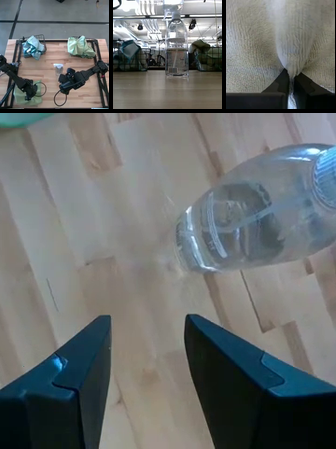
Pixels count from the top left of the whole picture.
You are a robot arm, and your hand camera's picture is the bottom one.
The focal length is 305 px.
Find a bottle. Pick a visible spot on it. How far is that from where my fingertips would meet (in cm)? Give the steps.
Where the fingertips would meet: at (157, 331), depth ≈ 10.9 cm
Bottle: at (269, 215), depth ≈ 18.0 cm
Forward = object depth - fingertip depth = 18.0 - 10.9 = 7.1 cm
Right of the fingertips ≈ 7.3 cm
Down from the fingertips ≈ -5.6 cm
Distance = √(forward² + right² + down²) = √(7.1² + 7.3² + (-5.6)²) = 11.6 cm
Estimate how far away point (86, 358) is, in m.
0.072
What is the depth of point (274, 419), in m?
0.058
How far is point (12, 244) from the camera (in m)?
0.328
